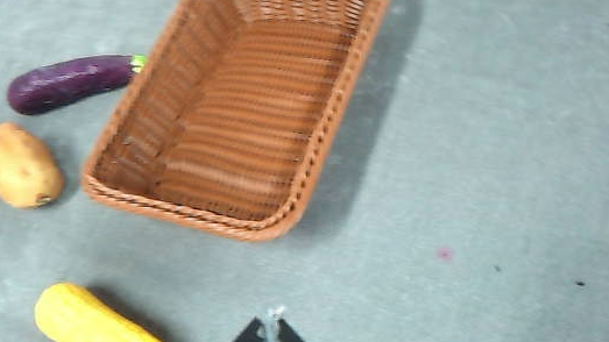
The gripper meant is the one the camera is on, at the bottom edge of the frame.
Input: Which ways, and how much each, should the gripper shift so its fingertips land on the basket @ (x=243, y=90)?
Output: I'd say 2.8 cm to the left, 1.3 cm up and 40.2 cm forward.
